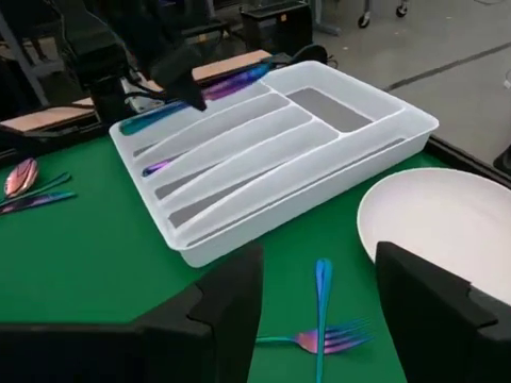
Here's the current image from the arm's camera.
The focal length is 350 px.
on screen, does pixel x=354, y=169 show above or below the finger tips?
above
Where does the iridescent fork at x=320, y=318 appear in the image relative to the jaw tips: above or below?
below
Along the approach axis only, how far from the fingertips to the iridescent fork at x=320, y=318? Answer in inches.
6.3in
